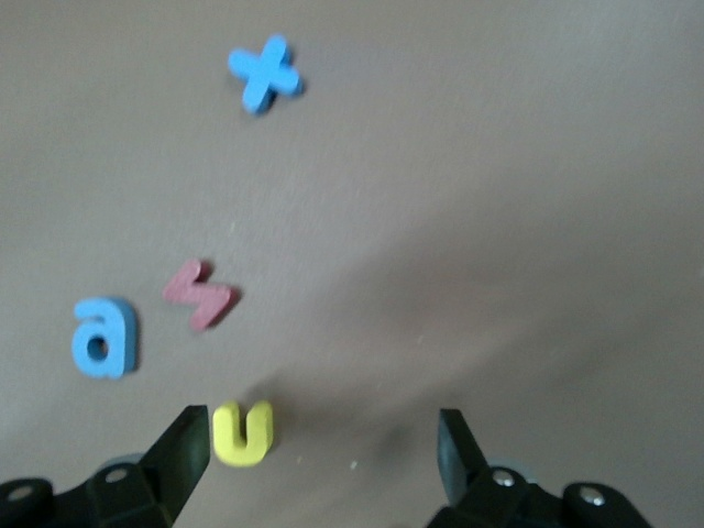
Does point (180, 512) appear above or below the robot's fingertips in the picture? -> below
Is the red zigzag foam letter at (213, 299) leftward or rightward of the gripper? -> left
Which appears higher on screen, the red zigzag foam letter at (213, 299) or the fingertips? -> the red zigzag foam letter at (213, 299)
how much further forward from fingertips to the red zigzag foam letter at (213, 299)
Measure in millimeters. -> 17 millimeters
